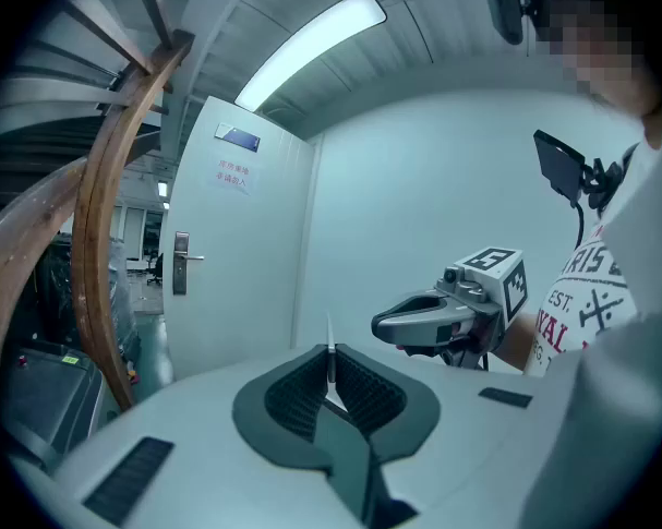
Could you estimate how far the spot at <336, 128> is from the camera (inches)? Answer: 44.8 inches
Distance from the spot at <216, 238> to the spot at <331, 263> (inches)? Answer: 29.4 inches
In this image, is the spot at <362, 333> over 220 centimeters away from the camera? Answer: no
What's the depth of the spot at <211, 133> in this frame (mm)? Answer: 700 millimeters
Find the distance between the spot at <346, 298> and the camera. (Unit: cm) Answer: 105.7 centimeters
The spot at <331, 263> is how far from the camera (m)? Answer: 1.134 meters
